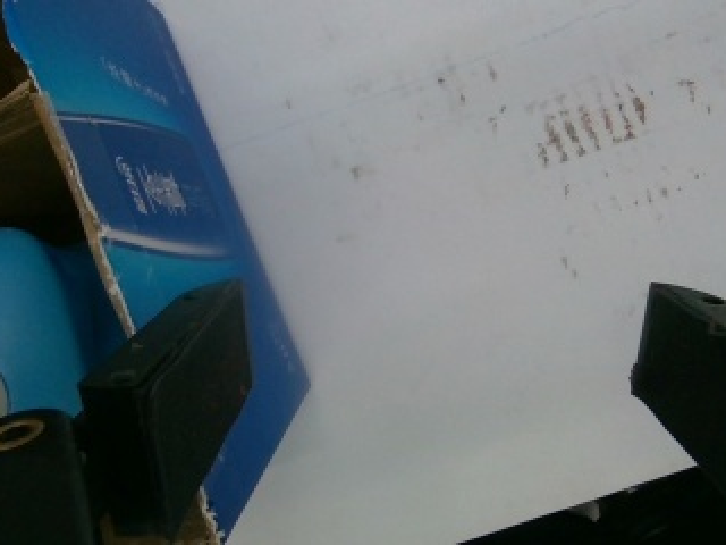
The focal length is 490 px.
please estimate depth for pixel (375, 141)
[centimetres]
30.3 centimetres
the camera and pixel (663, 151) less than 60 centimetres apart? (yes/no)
yes
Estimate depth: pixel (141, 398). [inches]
2.5 inches
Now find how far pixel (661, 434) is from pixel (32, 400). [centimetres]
34.8 centimetres
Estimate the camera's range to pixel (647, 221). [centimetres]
30.1 centimetres
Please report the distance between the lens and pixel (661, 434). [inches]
12.5 inches
